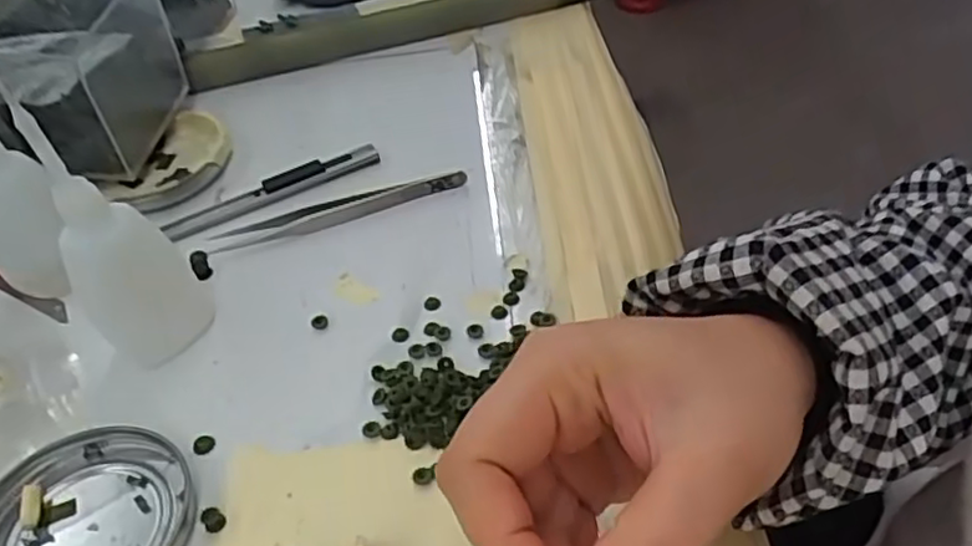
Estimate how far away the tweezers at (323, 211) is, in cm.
38.1
